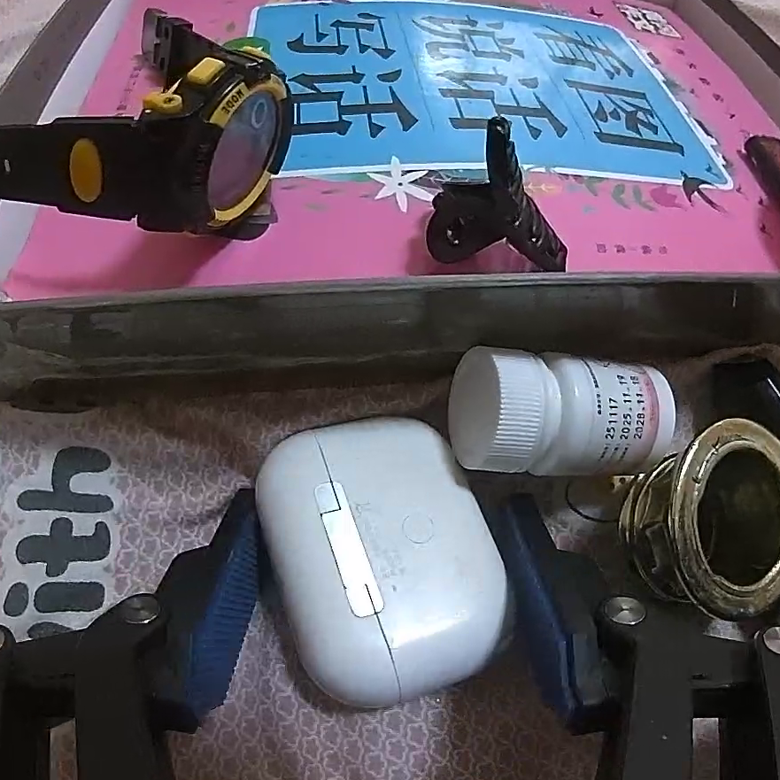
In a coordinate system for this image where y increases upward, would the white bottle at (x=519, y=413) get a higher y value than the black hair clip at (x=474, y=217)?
No.

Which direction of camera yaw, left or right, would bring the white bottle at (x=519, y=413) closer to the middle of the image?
Right.

